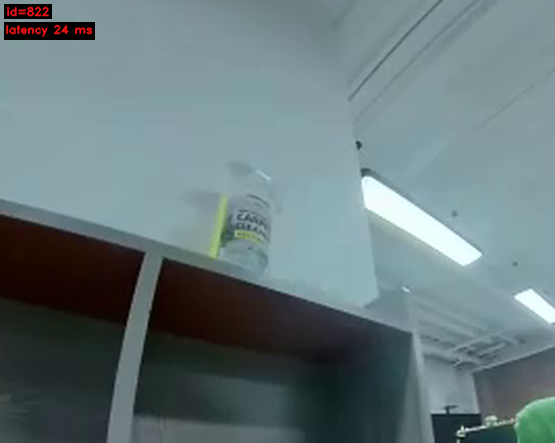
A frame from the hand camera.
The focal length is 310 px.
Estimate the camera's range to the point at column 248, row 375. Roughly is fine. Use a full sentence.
The distance between the camera and the point at column 248, row 375 comes out to 0.3 m.

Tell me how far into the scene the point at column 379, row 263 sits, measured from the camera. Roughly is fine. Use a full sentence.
The range from the camera to the point at column 379, row 263 is 2.7 m.

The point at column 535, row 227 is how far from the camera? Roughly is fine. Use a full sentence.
From the lens, the point at column 535, row 227 is about 2.2 m away.

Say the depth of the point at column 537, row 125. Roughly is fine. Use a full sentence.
Seen from the camera, the point at column 537, row 125 lies at a depth of 1.6 m.

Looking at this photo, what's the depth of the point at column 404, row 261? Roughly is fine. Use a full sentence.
In camera coordinates, the point at column 404, row 261 has a depth of 2.7 m.

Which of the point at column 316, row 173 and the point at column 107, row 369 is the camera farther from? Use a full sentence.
Ranking the point at column 316, row 173 and the point at column 107, row 369 by depth, the farther comes out as the point at column 316, row 173.

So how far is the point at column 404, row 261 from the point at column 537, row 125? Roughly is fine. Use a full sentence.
A straight line from the point at column 404, row 261 to the point at column 537, row 125 would be 1.5 m long.

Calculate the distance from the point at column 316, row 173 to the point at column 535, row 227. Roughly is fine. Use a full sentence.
The distance from the point at column 316, row 173 to the point at column 535, row 227 is 2.6 m.

